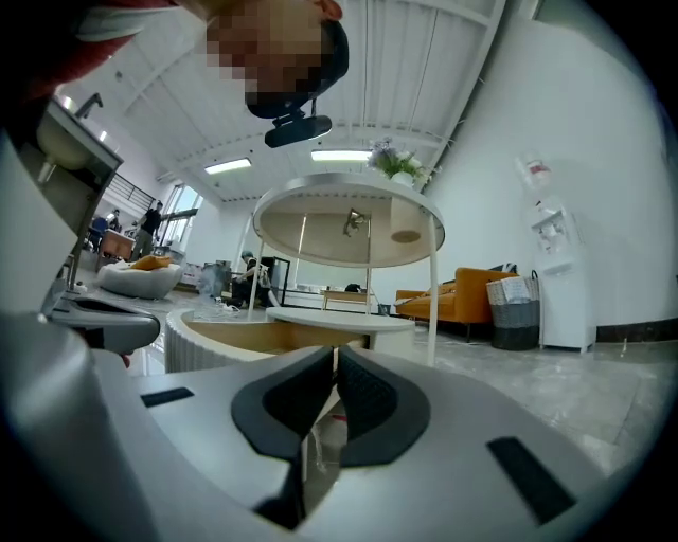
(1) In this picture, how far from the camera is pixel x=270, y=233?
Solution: 0.50 m
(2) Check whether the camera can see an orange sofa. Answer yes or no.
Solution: yes
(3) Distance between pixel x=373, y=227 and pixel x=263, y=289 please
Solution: 2.50 m
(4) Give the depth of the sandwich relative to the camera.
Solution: not in the image
